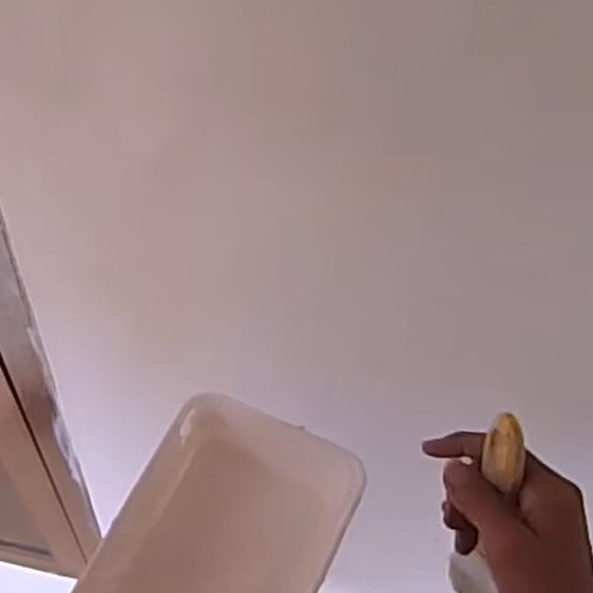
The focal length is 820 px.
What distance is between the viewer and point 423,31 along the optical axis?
3.623 feet

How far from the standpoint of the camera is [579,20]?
38.42 inches

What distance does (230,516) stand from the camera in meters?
0.475

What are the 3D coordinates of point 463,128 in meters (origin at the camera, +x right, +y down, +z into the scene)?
(0.200, -0.202, 1.108)

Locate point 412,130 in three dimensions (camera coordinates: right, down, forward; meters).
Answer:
(0.143, -0.210, 1.152)

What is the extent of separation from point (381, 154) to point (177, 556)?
2.683ft

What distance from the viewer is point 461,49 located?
3.540 ft

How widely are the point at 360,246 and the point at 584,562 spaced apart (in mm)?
801

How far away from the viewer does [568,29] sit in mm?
987

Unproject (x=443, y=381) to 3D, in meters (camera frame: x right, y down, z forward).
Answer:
(0.255, 0.156, 1.505)

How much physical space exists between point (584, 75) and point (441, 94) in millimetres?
177

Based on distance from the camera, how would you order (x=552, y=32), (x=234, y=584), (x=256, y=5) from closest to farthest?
(x=234, y=584)
(x=552, y=32)
(x=256, y=5)

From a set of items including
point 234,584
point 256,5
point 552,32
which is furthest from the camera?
point 256,5

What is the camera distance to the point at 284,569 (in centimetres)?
46.4

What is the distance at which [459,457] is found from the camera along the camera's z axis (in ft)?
1.697

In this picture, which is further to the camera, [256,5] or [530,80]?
[256,5]

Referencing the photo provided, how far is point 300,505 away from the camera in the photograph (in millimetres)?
475

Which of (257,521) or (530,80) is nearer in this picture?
(257,521)

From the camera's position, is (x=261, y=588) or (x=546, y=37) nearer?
(x=261, y=588)

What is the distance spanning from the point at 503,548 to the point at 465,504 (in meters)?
0.032

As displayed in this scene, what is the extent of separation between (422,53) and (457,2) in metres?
0.074

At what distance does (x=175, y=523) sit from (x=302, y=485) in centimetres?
7.9

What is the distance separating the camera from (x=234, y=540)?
18.46 inches
